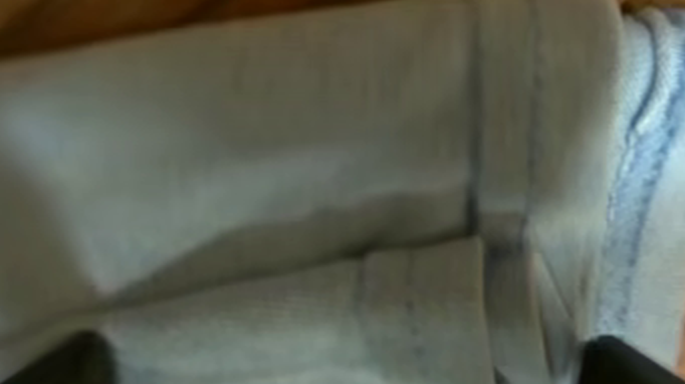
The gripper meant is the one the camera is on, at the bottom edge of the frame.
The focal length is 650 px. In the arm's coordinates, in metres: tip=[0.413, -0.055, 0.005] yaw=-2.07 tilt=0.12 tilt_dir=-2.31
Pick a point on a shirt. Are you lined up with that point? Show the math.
Shirt: at (209, 173)
Going straight down, the gripper lands at: (342, 367)
Gap right in the picture: about -0.017 m
Gap up in the picture: about 0.031 m
Picture right, in the arm's axes = (cos(yaw), sin(yaw)) = (cos(-2.07), sin(-2.07)) = (-0.479, -0.878)
Picture up, in the arm's axes = (-sin(yaw), cos(yaw)) = (0.878, -0.479)
Move = gap right * picture right + gap up * picture up = -0.017 * (-0.479, -0.878) + 0.031 * (0.878, -0.479) = (0.035, 0.000) m
Target = tip + move = (0.413, -0.055) + (0.035, 0.000) = (0.448, -0.055) m
Length of the move = sqrt(0.035^2 + 0.000^2) = 0.035 m
Lined up (within 0.02 m)? 0.035 >= 0.02, so no
